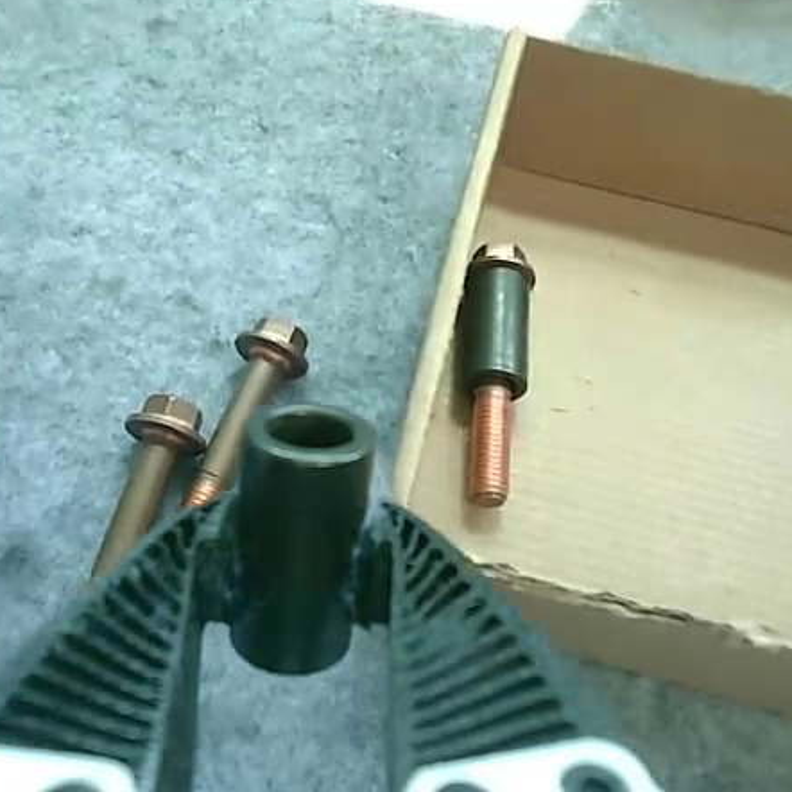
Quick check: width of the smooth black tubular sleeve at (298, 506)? Approx. 1.6 cm
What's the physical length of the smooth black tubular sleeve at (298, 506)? Approx. 3.7 cm
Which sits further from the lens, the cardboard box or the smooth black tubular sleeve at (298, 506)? The cardboard box
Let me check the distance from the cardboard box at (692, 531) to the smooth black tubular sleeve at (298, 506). Approx. 14.3 cm
